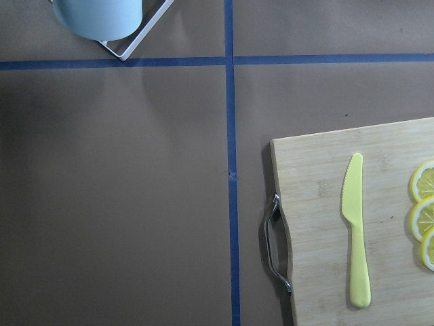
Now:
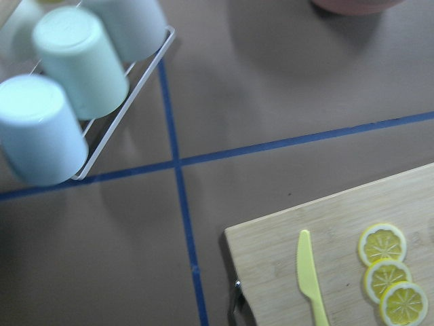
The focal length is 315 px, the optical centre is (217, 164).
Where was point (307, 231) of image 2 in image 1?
[361, 155]
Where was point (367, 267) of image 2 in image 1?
[417, 202]
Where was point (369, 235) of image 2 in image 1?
[425, 170]
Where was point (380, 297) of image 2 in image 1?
[423, 235]
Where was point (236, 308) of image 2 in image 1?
[269, 222]
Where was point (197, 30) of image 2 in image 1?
out of view
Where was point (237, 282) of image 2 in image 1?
[276, 196]
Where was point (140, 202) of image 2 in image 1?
[183, 96]
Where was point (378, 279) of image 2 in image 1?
[426, 216]
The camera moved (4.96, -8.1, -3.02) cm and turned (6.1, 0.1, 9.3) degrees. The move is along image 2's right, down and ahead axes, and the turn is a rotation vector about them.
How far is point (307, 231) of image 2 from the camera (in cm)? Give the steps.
Match in image 1: (361, 155)
Lens distortion: small
With the camera's turn undone = (361, 155) rotated by (-6.1, -0.1, -9.3) degrees = (360, 165)
Disparity in y = 165 − 231 = -66 px
Pixels from centre = 165 − 164 = 1 px
Depth = (focal length × move down − pixels from centre × move ahead) / disparity = (315 × (-8.1) − 1 × (-3.02)) / (-66) = (-2551.5 − (-3.02)) / (-66) = -2548.48 / (-66) = 38.6 cm
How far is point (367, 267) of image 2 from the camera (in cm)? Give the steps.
Match in image 1: (417, 202)
Lens distortion: small
With the camera's turn undone = (417, 202) rotated by (-6.1, -0.1, -9.3) degrees = (425, 203)
Disparity in y = 203 − 267 = -64 px
Pixels from centre = 203 − 164 = 39 px
Depth = (focal length × move down − pixels from centre × move ahead) / disparity = (315 × (-8.1) − 39 × (-3.02)) / (-64) = (-2551.5 − (-117.78)) / (-64) = -2433.72 / (-64) = 38.0 cm
